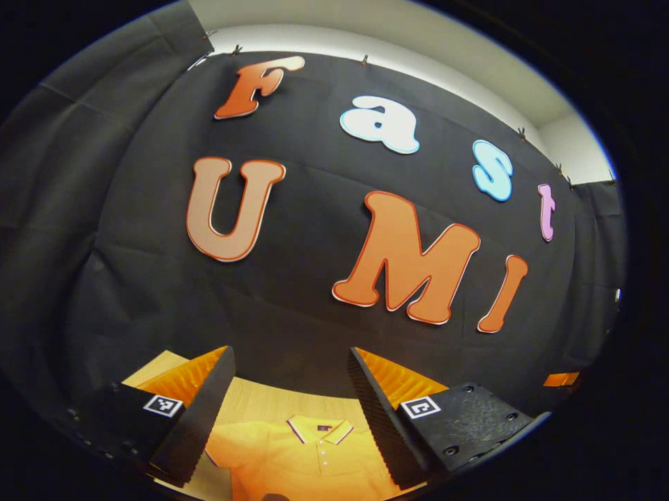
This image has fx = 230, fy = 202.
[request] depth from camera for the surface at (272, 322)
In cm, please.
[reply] 51.2 centimetres
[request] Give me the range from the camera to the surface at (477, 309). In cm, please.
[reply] 55.7 centimetres
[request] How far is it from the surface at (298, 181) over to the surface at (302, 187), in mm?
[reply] 18 millimetres
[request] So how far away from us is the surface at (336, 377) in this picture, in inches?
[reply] 21.5 inches
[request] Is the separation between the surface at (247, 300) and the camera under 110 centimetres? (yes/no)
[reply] Yes
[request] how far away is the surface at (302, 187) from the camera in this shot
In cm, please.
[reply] 49.9 centimetres
